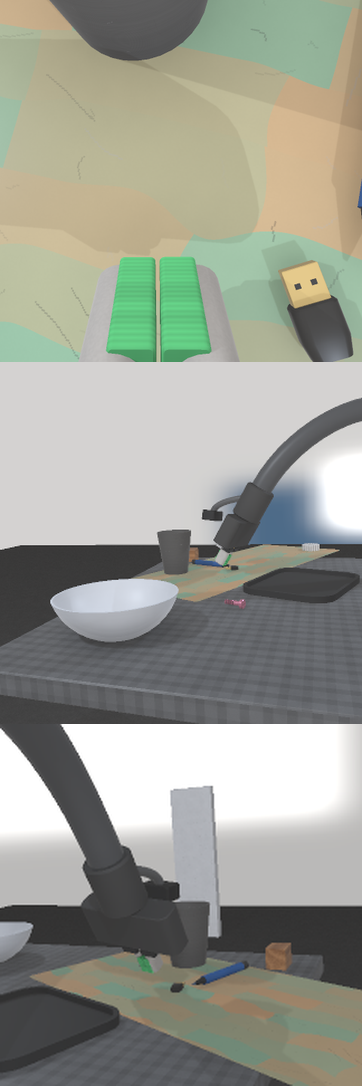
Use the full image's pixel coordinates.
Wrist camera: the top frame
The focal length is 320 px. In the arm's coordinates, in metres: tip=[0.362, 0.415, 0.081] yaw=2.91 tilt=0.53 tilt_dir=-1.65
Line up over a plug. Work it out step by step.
Plug: pixel (316, 313)
Spot straight below the gripper: (164, 276)
Offset right in the picture ≈ 0.048 m
Offset up in the picture ≈ -0.009 m
Picture right, in the arm's axes = (cos(yaw), sin(yaw)) = (cos(2.91), sin(2.91)) = (-0.973, 0.230)
Picture up, in the arm's axes = (-sin(yaw), cos(yaw)) = (-0.230, -0.973)
Move = offset right × picture right + offset up × picture up = 0.048 × (-0.973, 0.230) + (-0.009) × (-0.230, -0.973) = (-0.045, 0.020) m
Goal = tip + move = (0.362, 0.415) + (-0.045, 0.020) = (0.317, 0.435) m
Length of the move = √((-0.045)² + 0.020²) = 0.049 m
Lined up already (within 0.02 m)? 0.049 ≥ 0.02, so no
